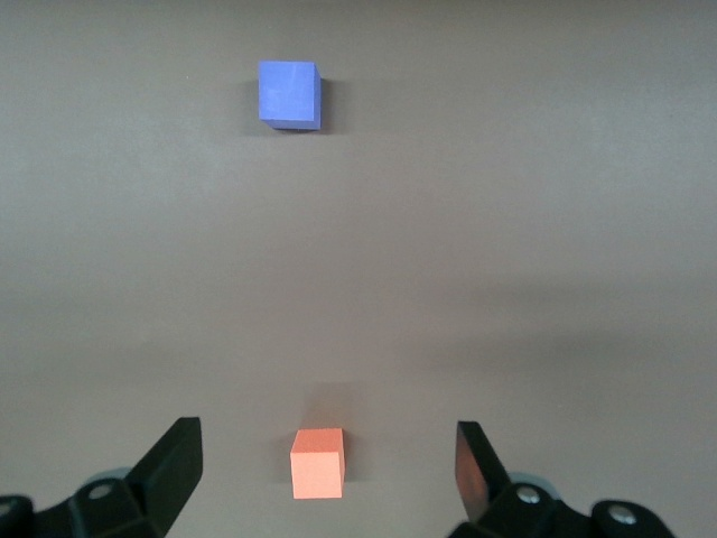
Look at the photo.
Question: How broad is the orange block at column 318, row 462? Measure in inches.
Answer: 2.6 in or so.

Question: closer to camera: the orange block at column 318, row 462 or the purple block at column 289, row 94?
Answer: Should be the purple block.

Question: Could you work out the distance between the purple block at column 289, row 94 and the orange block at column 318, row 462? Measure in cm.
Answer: It comes to 43.0 cm.

